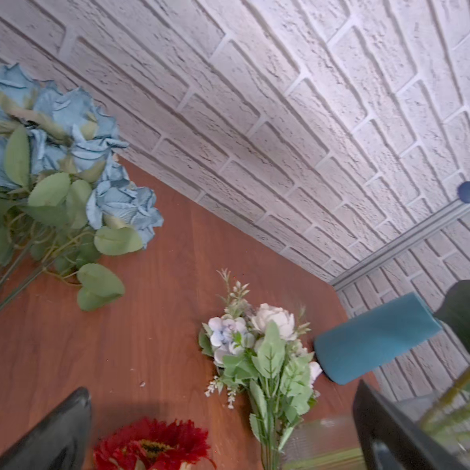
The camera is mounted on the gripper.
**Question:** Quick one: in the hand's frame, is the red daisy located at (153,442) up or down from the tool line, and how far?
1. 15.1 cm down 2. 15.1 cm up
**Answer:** 1

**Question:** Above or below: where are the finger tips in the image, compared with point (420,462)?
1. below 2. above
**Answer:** 2

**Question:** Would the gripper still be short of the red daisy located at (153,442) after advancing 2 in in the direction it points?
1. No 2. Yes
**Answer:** 2

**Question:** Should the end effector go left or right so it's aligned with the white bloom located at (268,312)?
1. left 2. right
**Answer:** 2

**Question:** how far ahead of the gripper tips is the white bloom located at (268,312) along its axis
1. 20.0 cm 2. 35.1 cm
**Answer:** 1

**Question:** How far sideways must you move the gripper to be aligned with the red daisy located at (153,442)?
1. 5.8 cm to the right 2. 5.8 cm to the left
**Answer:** 2

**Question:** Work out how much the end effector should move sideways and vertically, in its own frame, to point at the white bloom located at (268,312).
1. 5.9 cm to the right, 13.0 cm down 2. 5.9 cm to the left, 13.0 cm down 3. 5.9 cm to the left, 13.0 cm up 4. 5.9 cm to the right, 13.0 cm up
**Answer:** 1

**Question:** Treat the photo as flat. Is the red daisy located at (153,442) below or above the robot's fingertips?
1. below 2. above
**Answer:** 1

